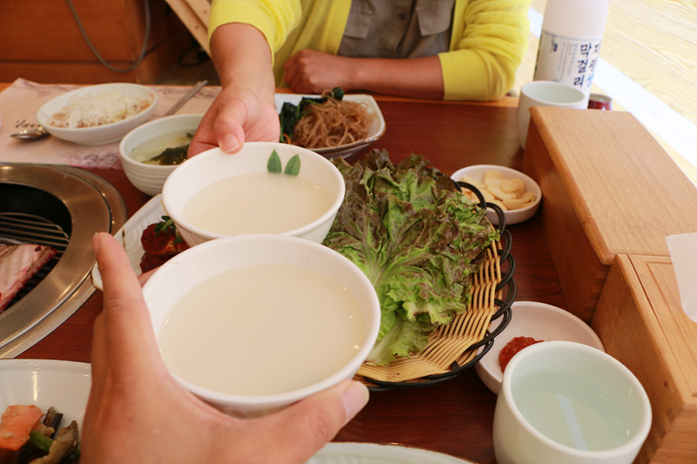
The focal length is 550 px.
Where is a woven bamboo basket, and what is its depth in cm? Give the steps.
Location: (459, 332)
Endpoints: (389, 389), (513, 260)
Span in pixels = sqrt((513 - 389)**2 + (389 - 260)**2) = 179 px
True span ~ 12.0 cm
Distance = focal length * true span / span in pixels = 550 * 12.0 / 179 = 36.9 cm
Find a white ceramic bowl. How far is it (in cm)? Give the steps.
Location: (258, 255)
Endpoints: (150, 279), (378, 328)
Span in pixels = sqrt((378 - 150)**2 + (328 - 279)**2) = 233 px
True span ~ 12.8 cm
Distance = focal length * true span / span in pixels = 550 * 12.8 / 233 = 30.2 cm
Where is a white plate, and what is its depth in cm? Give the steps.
Location: (535, 329)
Endpoints: (474, 366), (575, 317)
Span in pixels = sqrt((575 - 474)**2 + (366 - 317)**2) = 112 px
True span ~ 8.4 cm
Distance = focal length * true span / span in pixels = 550 * 8.4 / 112 = 41.2 cm
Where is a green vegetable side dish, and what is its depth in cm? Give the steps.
Location: (409, 245)
Endpoints: (386, 151), (426, 345)
Span in pixels = sqrt((426 - 386)**2 + (345 - 151)**2) = 198 px
True span ~ 15.2 cm
Distance = focal length * true span / span in pixels = 550 * 15.2 / 198 = 42.2 cm
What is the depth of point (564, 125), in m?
0.534
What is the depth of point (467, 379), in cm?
38.1
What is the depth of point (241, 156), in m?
0.411
